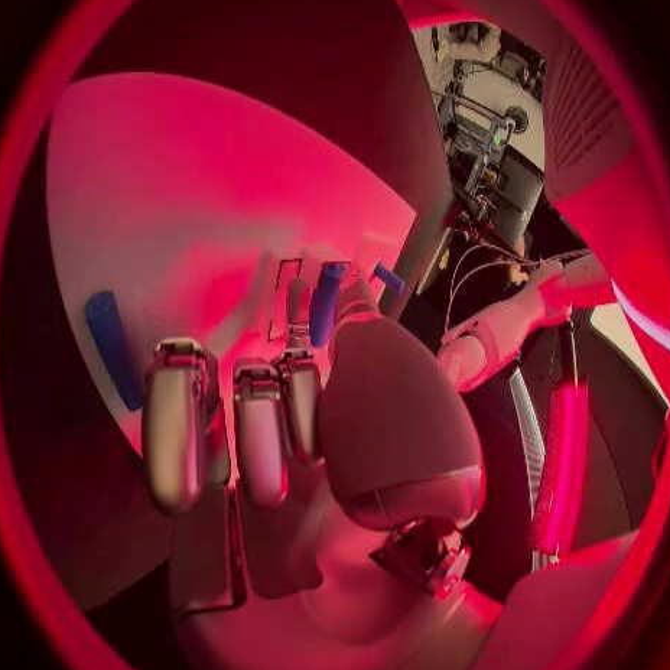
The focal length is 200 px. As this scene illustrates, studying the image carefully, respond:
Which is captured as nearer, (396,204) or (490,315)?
(396,204)

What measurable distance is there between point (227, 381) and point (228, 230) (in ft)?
0.312

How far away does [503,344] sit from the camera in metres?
0.309

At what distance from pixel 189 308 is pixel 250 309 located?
0.144ft

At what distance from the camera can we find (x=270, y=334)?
144 millimetres

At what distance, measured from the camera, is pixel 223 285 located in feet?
0.331

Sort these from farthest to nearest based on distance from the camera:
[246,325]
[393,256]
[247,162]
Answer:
1. [393,256]
2. [246,325]
3. [247,162]

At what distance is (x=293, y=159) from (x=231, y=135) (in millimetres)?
40

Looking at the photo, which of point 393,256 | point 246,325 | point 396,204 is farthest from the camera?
point 393,256

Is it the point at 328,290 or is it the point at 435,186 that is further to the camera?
the point at 435,186

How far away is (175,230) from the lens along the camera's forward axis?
0.066 m

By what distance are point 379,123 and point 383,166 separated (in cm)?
3.9

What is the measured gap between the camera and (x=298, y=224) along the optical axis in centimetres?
12.3

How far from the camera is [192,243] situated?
7.5 centimetres

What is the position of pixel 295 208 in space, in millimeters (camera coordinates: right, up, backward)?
(-26, 66, -114)

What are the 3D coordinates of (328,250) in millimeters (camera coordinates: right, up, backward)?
(-5, 57, -159)

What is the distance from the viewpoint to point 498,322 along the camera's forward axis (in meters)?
0.320

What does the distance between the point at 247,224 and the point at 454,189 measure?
2.067 ft

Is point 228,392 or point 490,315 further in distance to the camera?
point 490,315

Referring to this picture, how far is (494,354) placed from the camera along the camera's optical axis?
31.2 centimetres

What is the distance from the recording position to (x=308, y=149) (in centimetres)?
9.7

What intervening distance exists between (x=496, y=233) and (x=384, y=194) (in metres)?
0.564

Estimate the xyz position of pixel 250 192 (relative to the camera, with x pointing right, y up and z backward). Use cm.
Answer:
(-4.4, 6.0, -8.6)
